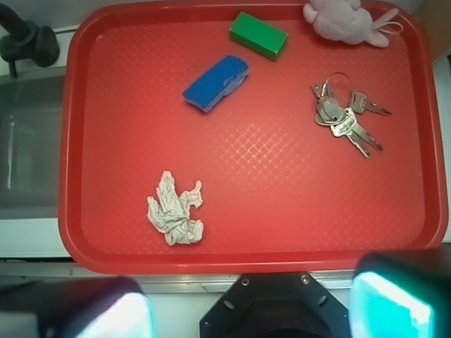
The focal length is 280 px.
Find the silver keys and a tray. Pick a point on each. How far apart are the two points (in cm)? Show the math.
Silver keys: pixel (344, 118), depth ≈ 30.2 cm
Tray: pixel (251, 250), depth ≈ 29.1 cm
Gap across the image ≈ 17.7 cm
Depth gap = 30.2 - 29.1 = 1.1 cm
Total distance = √(gap across the image² + depth gap²) = √(17.7² + 1.1²) = 17.7 cm
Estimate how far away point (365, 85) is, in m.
0.308
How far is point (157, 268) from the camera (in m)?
0.276
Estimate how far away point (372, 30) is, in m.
0.296
